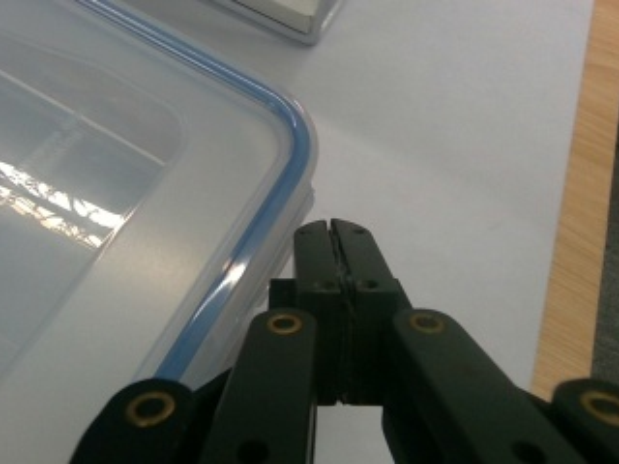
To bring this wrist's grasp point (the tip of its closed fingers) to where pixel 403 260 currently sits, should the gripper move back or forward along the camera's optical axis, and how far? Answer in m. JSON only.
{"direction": "forward", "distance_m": 0.065}

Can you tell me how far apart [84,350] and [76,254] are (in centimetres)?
3.5

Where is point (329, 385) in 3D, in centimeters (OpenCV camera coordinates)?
(0.4, 3.0, 8.1)

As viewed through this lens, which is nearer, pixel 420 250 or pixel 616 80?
pixel 420 250

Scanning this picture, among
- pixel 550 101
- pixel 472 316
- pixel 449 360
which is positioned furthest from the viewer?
pixel 550 101

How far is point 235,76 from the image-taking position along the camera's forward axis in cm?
19.0

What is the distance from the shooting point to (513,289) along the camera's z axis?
0.603ft

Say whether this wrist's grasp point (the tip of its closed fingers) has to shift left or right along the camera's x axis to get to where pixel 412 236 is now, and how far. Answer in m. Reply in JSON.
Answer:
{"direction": "right", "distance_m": 0.040}

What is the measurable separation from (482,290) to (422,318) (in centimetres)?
11.9

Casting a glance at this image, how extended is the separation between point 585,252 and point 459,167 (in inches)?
2.86

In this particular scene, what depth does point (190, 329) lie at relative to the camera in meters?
0.137

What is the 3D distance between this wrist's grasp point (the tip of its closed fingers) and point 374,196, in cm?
8.0

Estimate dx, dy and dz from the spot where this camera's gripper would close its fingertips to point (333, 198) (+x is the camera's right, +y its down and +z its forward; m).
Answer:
(0.006, -0.021, 0.069)

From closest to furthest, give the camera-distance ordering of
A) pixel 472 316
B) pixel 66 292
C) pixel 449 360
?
pixel 449 360, pixel 66 292, pixel 472 316

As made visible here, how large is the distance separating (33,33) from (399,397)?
0.686 feet

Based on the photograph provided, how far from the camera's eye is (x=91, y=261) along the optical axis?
0.487 ft

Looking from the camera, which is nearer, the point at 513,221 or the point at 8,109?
the point at 8,109

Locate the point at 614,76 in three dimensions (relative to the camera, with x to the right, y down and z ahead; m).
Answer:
(0.184, -0.094, 0.259)

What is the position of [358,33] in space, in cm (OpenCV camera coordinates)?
(2.5, -10.2, 21.7)

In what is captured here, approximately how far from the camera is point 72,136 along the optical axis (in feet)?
0.543

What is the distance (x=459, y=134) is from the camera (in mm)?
210

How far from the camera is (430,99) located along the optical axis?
0.213 metres

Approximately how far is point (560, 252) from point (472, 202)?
0.157 ft

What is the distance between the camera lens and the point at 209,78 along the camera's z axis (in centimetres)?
18.8

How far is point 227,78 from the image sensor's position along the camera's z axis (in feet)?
0.622

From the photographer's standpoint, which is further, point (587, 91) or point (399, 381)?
point (587, 91)
